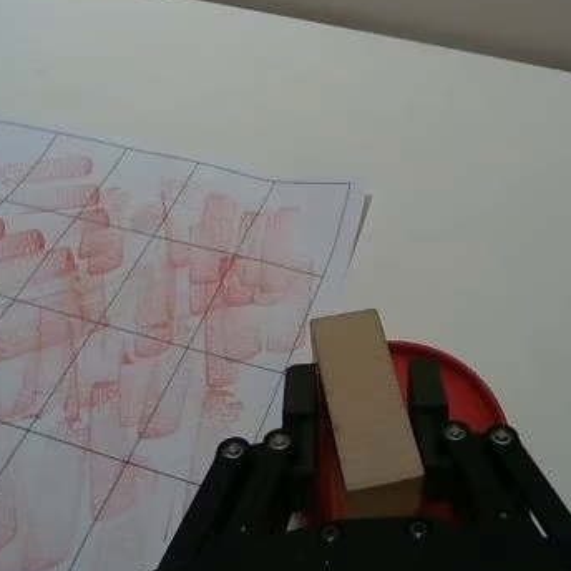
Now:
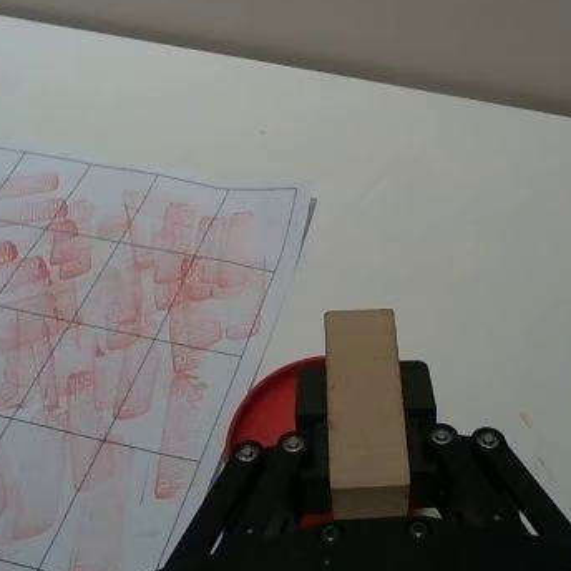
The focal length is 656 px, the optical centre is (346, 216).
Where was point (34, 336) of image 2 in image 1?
[56, 337]
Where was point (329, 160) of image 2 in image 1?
[388, 152]
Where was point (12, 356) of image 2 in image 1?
[32, 358]
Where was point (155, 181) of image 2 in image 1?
[195, 170]
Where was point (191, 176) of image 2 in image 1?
[235, 165]
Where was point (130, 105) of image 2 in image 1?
[172, 85]
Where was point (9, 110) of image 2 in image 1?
[44, 87]
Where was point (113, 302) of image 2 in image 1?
[144, 304]
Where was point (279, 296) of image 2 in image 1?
[328, 305]
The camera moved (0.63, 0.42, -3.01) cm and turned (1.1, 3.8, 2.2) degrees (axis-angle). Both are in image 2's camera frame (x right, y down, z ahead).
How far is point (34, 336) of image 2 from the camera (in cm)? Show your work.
Same point in image 1: (56, 337)
Lens distortion: small
Without the rotation = (56, 337) rotated by (-1.1, -3.8, -2.2) degrees = (6, 367)
Shift in y = 367 - 336 = 31 px
Pixels from centre = 367 - 216 = 151 px
Depth = (focal length * move down - pixels from centre * move ahead) / shift = (656 * 0.42 - 151 * (-3.01)) / 31 = (275.52 - (-454.51)) / 31 = 730.03 / 31 = 23.5 cm
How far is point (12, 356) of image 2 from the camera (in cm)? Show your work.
Same point in image 1: (32, 358)
Lens distortion: small
Without the rotation = (32, 358) rotated by (-1.1, -3.8, -2.2) degrees = (-19, 390)
Shift in y = 390 - 356 = 34 px
Pixels from centre = 390 - 216 = 174 px
Depth = (focal length * move down - pixels from centre * move ahead) / shift = (656 * 0.42 - 174 * (-3.01)) / 34 = (275.52 - (-523.74)) / 34 = 799.26 / 34 = 23.5 cm
